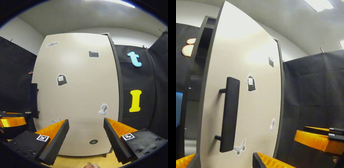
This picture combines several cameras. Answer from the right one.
(1) Which lies at a shorter distance from the camera: point (285, 127) or point (321, 118)?
Solution: Closer: point (321, 118)
(2) Is the distance from the camera to point (176, 32) greater than the distance to point (289, 107)? Return a boolean.
Solution: False
(3) What's the extra depth of point (291, 75) beyond point (308, 102)?
Solution: It's 218 mm farther away.
(4) So how far away from us is point (293, 159) in this picture?
Solution: 940 mm from the camera.
(5) what is distance between point (289, 107) and point (293, 159)
Solution: Around 643 mm, point to point.
